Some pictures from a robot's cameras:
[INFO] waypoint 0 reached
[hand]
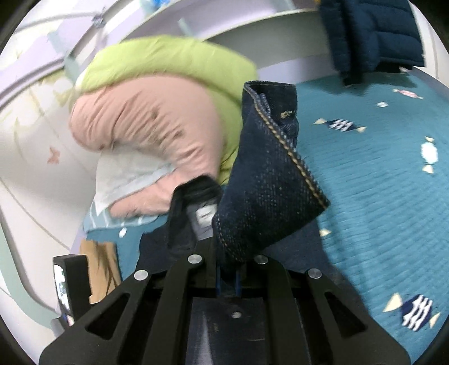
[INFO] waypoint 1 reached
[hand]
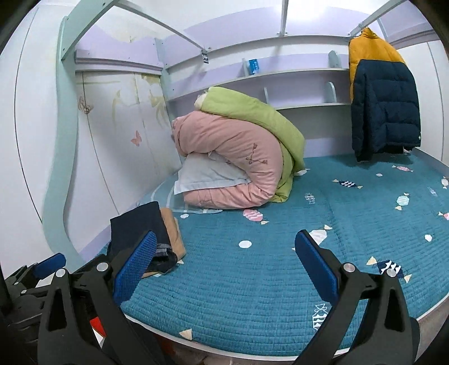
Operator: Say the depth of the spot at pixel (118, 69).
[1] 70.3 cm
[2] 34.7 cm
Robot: 1
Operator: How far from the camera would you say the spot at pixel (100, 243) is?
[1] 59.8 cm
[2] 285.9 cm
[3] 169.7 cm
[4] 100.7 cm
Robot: 1
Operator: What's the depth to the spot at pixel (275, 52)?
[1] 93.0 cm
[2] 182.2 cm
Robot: 1
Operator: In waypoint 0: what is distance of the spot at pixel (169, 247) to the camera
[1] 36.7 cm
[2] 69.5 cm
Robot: 1
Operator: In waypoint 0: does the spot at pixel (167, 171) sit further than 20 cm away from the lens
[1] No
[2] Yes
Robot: 2
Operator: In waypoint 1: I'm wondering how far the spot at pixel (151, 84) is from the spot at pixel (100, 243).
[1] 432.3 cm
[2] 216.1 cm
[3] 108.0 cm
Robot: 3
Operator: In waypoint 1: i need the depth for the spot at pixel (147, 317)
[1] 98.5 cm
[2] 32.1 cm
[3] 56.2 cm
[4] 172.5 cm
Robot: 2
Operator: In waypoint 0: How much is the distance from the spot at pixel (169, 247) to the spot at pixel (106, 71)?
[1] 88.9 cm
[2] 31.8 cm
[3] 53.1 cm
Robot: 3
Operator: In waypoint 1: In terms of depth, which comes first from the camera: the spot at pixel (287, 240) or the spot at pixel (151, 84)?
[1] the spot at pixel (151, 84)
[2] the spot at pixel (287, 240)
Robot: 2
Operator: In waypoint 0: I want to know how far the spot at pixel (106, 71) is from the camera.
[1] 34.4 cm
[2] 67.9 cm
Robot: 1
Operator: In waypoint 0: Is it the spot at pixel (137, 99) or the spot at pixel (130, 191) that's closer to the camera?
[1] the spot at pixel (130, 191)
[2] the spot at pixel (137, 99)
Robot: 2
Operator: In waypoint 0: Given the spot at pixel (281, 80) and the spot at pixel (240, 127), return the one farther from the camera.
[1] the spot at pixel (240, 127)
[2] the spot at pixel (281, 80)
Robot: 2
